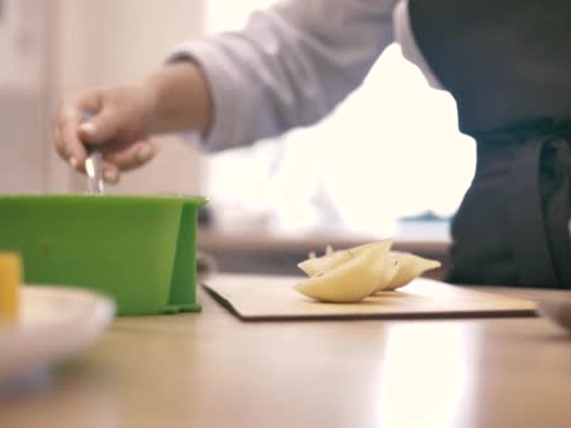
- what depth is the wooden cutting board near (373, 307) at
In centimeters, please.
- 100.6 centimeters
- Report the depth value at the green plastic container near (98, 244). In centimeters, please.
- 94.4 centimeters
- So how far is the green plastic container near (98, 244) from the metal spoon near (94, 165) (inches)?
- 14.9 inches
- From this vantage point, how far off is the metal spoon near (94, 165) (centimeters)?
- 130.9 centimeters
